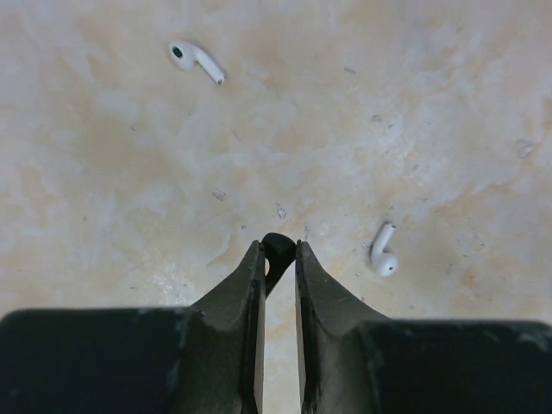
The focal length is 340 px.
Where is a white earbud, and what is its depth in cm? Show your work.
Pixel: (186, 53)
Edge pixels: (169, 46), (225, 78)
Size in pixels = √((225 - 169)² + (78 - 46)²) = 64 px
True size ≈ 3.3 cm
Distance from the camera = focal length · true size / size in pixels = 340 · 3.3 / 64 = 17.5 cm
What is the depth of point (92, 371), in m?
0.03
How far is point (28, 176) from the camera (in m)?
0.20
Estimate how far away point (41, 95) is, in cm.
19.0
